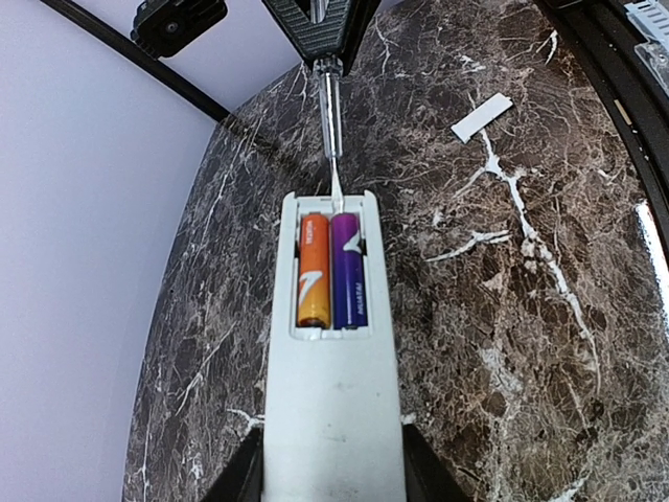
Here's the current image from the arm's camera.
Check whether the distance from the camera to point 282,479 is below 3.1 centimetres. (yes/no)
=> No
In the actual world, point 218,291 is how far from point 53,307? Round it. Write numbers in words.
=> Thirty-two centimetres
what depth is point 370,185 at
Round it. Write numbers in words.
=> Thirty-six centimetres
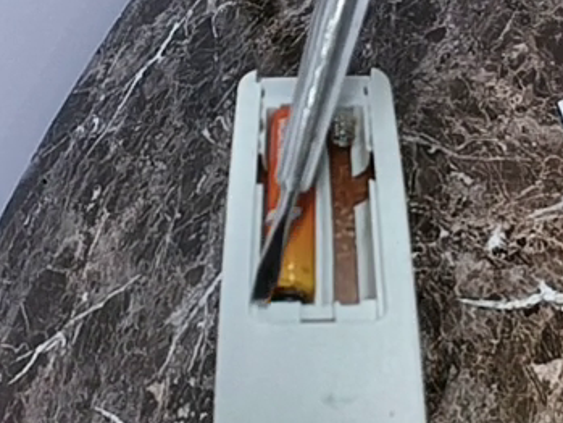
Check whether the distance from the camera to point 166,234 is below 20 centimetres. (yes/no)
=> No
In the actual world, point 396,322 is how far from point 166,234? Round it. Write numbers in words.
=> Thirty-five centimetres
what depth is point 396,322 at
Round it. Write numbers in words.
=> Nine centimetres
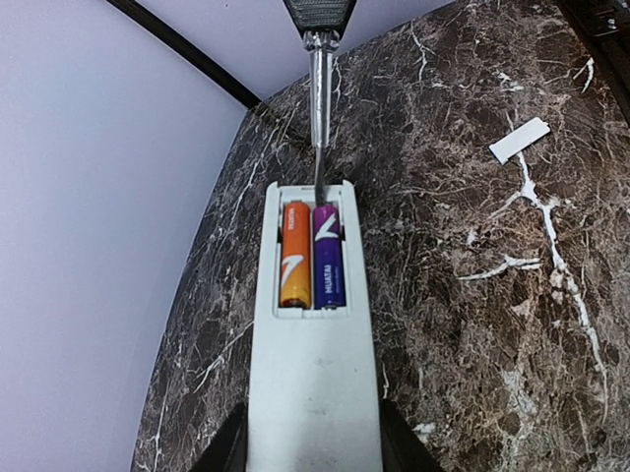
Check whether the distance from the camera to point 103,349 is below 70 centimetres. (yes/no)
=> Yes
In the actual world, point 540,342 is how far from point 74,284? Round it. Write numbers in words.
=> Sixty-six centimetres
what depth is point 291,362 at
Round it. Write numbers in words.
=> Nine centimetres
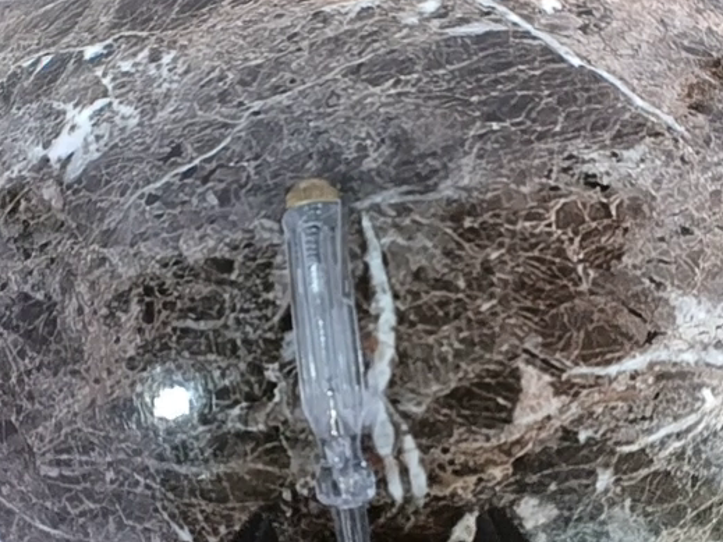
Check whether the distance from the camera to point 289,296 is below 20 centimetres. (yes/no)
=> Yes
In the actual world, point 149,438 is how far from point 537,135? Round it. Write numbers in words.
=> Thirteen centimetres
what depth is point 68,123 at
Round it. Write numbers in words.
=> Thirteen centimetres
